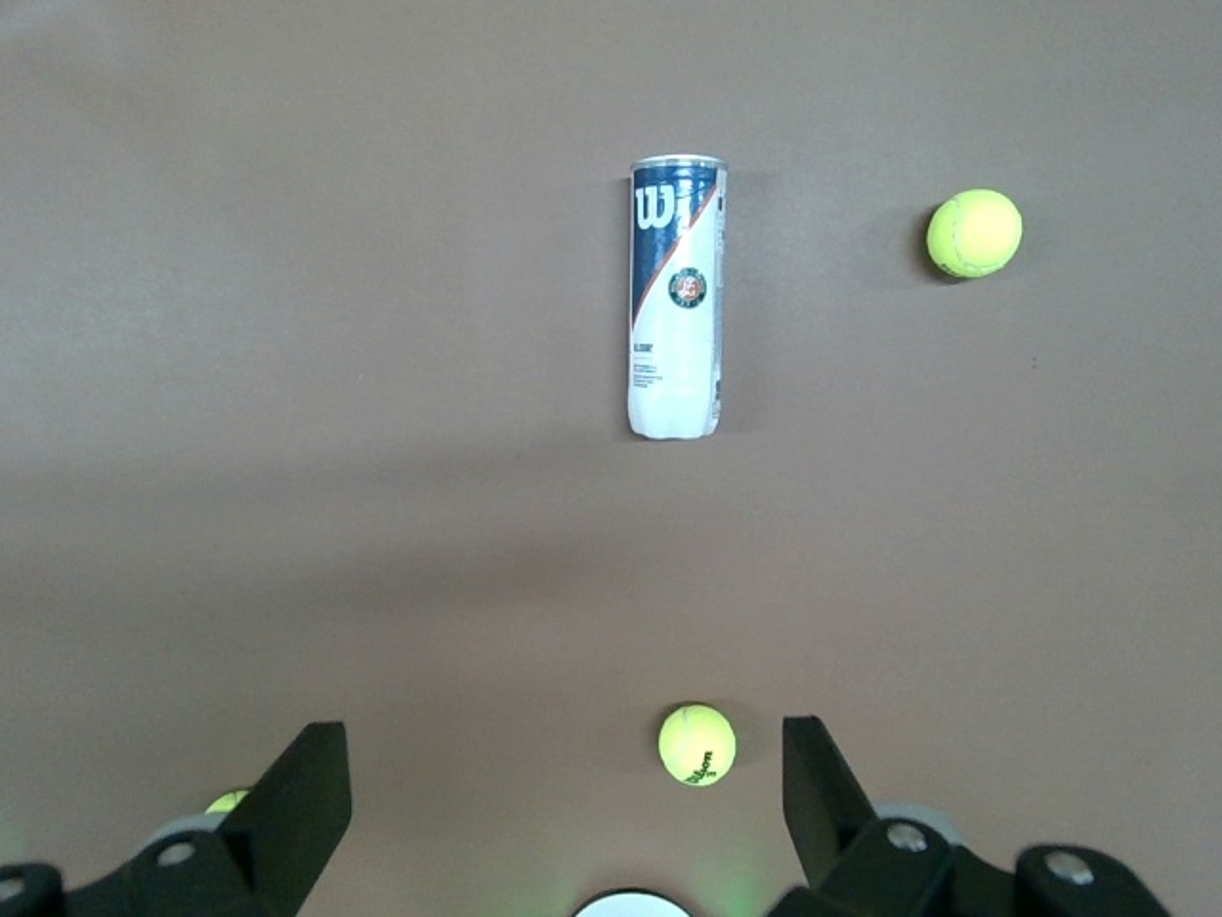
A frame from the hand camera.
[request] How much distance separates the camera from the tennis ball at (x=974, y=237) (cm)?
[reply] around 54.8 centimetres
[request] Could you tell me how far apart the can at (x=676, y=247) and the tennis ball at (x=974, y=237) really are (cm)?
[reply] around 22.3 centimetres
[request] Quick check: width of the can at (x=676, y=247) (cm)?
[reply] around 7.0 centimetres
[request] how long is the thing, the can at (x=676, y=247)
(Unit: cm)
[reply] around 20.9 centimetres
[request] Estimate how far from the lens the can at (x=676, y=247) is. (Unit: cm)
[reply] around 54.6 centimetres
